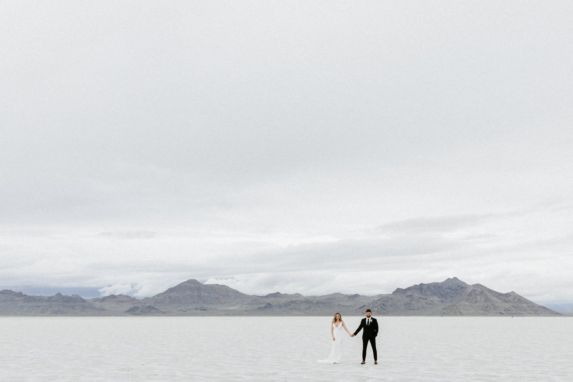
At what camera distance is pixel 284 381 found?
19.6m

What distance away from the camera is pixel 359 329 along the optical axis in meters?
24.7

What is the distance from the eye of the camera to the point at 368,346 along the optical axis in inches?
1398

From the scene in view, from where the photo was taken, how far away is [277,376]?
2139 cm

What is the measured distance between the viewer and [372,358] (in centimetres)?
2810
